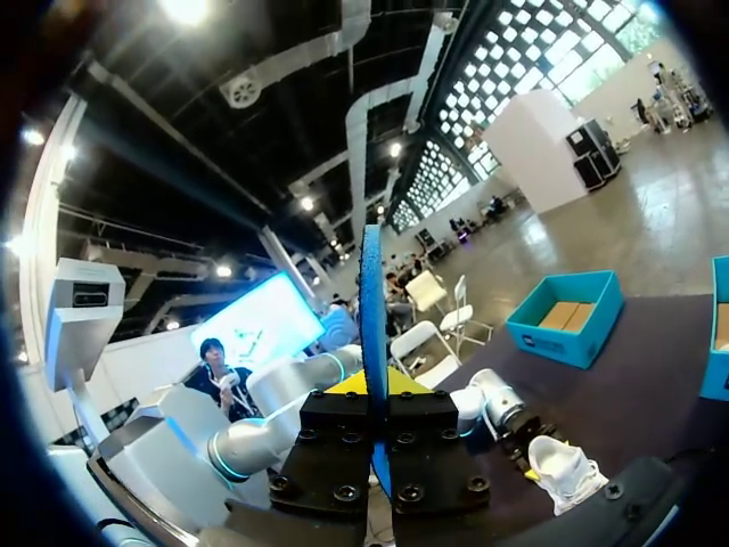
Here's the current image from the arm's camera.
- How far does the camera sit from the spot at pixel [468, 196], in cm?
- Somewhere near 733.6 cm.
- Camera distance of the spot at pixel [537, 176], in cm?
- The spot at pixel [537, 176] sits about 443.1 cm away.
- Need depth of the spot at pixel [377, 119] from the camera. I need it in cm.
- The spot at pixel [377, 119] sits about 572.3 cm away.
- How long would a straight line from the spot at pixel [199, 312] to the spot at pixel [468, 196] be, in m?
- Approximately 9.499 m.
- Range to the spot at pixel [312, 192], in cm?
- Looks like 694.2 cm.
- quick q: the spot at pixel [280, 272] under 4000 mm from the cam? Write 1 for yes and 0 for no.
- 1
